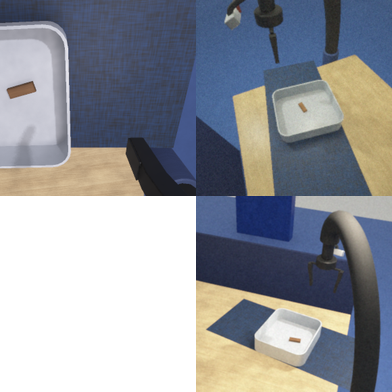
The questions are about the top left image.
1. Is the spot at pixel x=13, y=192 nearer to the point the photo was taken from than the block @ x=21, y=90? Write 1 for yes and 0 for no.
0
2. For this image, is the spot at pixel x=26, y=111 less than 20 cm away from the camera? Write 1 for yes and 0 for no.
0
3. In this picture, how far from the camera is the spot at pixel x=31, y=168? Give it in cm.
45.7 cm
